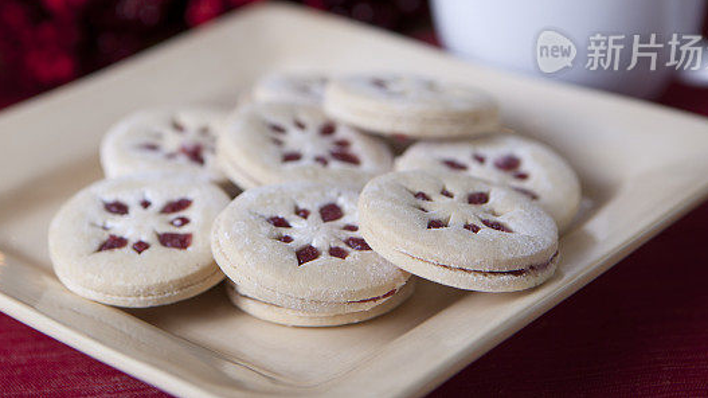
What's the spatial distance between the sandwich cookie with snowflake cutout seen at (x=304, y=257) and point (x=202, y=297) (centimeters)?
roughly 3.2 centimeters
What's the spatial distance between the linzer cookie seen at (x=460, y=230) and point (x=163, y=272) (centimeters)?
roughly 7.5 centimeters
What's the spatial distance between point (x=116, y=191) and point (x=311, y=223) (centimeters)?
roughly 5.8 centimeters
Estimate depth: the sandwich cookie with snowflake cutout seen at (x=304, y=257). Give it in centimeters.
roughly 40.5 centimeters
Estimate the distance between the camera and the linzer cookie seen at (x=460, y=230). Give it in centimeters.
roughly 40.1 centimeters
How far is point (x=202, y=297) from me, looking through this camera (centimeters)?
roughly 41.8 centimeters
